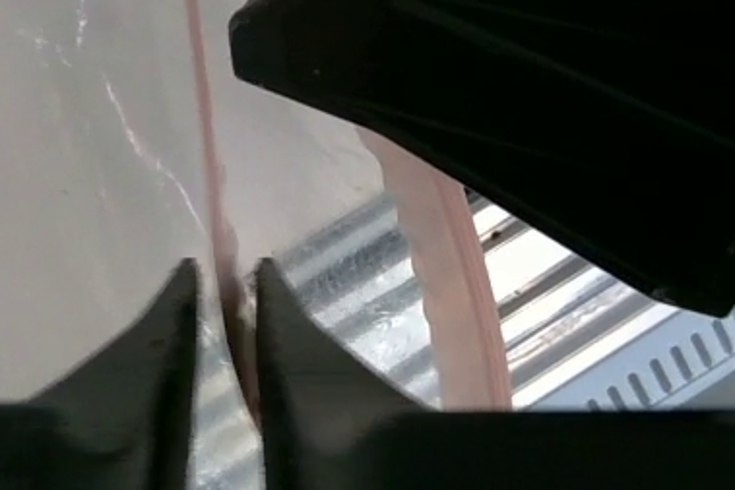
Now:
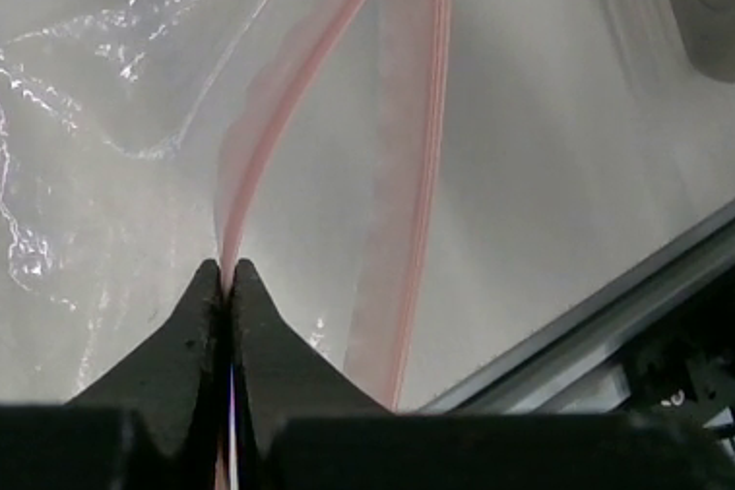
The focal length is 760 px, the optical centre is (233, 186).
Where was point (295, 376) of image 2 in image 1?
on the gripper
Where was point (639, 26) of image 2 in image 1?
out of view
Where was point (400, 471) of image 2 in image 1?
on the gripper
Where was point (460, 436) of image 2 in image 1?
on the gripper
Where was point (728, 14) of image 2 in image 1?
out of view
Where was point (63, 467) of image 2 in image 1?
on the gripper
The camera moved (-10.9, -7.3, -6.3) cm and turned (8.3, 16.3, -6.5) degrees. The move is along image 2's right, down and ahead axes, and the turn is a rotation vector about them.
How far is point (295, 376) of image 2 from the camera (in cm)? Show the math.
In image 1: it moves with the camera, so can't triangulate
Estimated depth ≈ 9.0 cm
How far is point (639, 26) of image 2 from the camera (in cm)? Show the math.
In image 1: out of view, so can't triangulate
Estimated depth ≈ 44.8 cm
